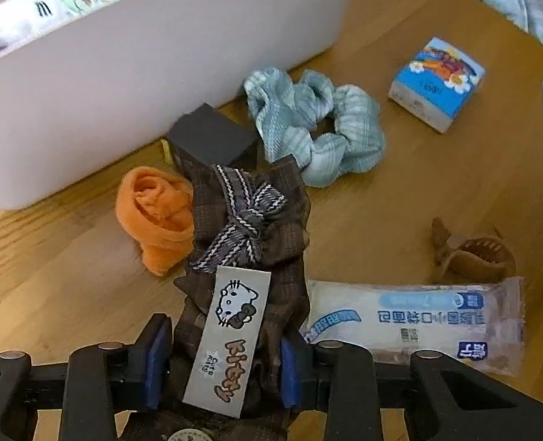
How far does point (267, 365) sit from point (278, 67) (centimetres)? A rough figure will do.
19 cm.

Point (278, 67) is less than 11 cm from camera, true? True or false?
False.

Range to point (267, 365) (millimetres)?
125 mm.

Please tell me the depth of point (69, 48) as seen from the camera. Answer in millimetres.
153 mm.

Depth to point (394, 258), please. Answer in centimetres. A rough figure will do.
23 cm.

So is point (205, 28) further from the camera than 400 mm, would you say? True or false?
False.

